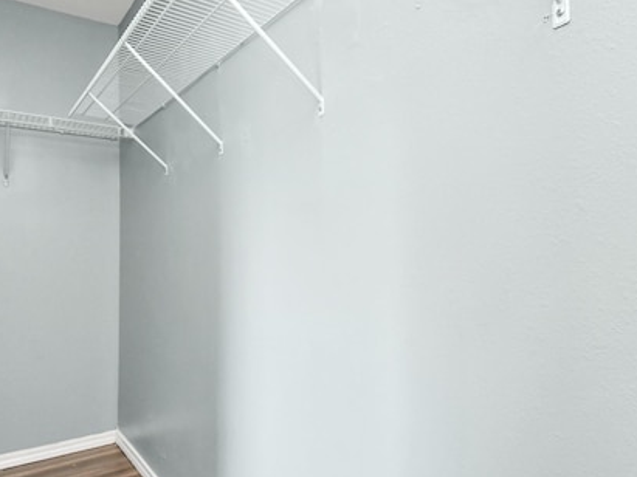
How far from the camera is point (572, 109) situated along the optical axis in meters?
0.62

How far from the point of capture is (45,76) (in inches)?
109

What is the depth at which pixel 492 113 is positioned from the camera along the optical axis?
2.41 feet

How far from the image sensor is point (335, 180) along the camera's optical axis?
3.62 feet

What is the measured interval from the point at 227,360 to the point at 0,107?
6.60 ft

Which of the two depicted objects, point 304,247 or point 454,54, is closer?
point 454,54

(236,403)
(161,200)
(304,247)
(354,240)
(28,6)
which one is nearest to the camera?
(354,240)

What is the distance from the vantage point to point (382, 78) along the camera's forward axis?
3.18ft

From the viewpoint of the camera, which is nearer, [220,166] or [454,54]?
[454,54]

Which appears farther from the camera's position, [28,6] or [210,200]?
[28,6]

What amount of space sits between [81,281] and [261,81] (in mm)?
1952

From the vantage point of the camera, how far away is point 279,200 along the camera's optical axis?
1344mm

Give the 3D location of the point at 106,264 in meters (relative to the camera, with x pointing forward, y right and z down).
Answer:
(2.90, -1.25, 0.16)

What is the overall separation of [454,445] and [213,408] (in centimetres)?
117

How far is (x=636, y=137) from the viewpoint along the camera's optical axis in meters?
0.54

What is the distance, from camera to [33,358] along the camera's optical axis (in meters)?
2.70

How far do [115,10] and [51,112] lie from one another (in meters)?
0.67

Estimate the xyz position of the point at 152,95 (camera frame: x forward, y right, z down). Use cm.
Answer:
(237, -79, -69)

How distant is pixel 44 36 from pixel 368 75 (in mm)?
2493

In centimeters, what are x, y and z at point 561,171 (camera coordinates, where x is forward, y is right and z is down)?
(63, 34, -10)

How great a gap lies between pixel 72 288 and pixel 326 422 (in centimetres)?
221

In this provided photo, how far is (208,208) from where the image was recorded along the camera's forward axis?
5.92ft

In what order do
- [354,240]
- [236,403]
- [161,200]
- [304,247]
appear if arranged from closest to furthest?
1. [354,240]
2. [304,247]
3. [236,403]
4. [161,200]
